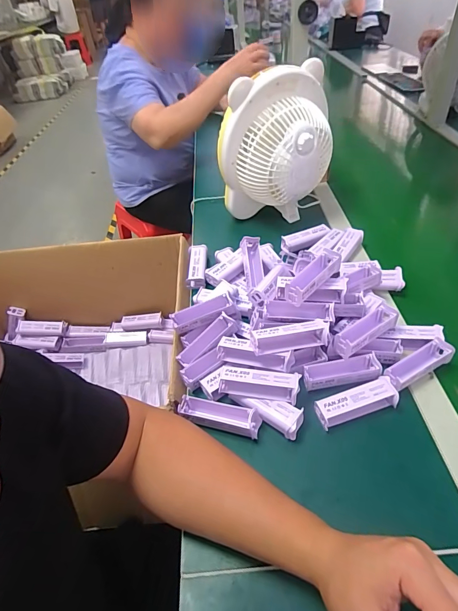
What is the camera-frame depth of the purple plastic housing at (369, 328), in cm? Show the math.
Edges: (335, 350), (396, 310)
Actual size parallel to the image plane ≈ 10.2 cm
Size in pixels = sqrt((396 - 335)^2 + (350 - 310)^2) = 73 px
Focal length ≈ 360 px
Depth = focal length * actual size / size in pixels = 360 * 10.2 / 73 = 50.3 cm
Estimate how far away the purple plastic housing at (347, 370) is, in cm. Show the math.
Edges: (303, 380), (381, 365)
Actual size parallel to the image plane ≈ 10.7 cm
Size in pixels = sqrt((381 - 303)^2 + (380 - 365)^2) = 79 px
Depth = focal length * actual size / size in pixels = 360 * 10.7 / 79 = 48.8 cm
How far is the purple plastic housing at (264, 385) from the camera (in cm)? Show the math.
Edges: (220, 377), (299, 389)
Actual size parallel to the image plane ≈ 10.2 cm
Size in pixels = sqrt((299 - 220)^2 + (389 - 377)^2) = 80 px
Depth = focal length * actual size / size in pixels = 360 * 10.2 / 80 = 45.9 cm
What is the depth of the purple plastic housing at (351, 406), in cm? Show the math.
Edges: (319, 419), (397, 389)
Actual size parallel to the image plane ≈ 10.7 cm
Size in pixels = sqrt((397 - 319)^2 + (419 - 389)^2) = 84 px
Depth = focal length * actual size / size in pixels = 360 * 10.7 / 84 = 45.9 cm
